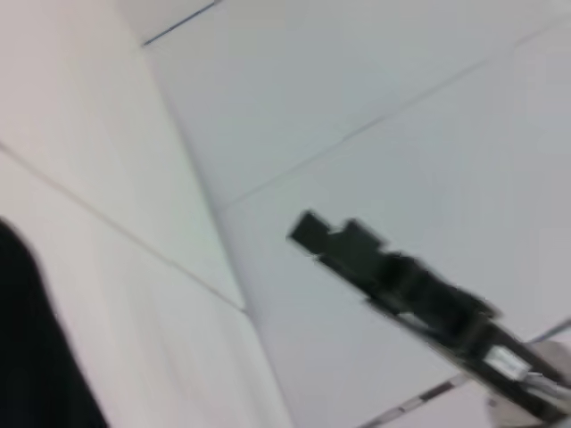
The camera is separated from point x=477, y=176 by seventy-three centimetres.
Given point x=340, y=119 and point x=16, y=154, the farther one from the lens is point x=340, y=119.
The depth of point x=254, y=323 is seventy-five centimetres.
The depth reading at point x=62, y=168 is forty-four centimetres.
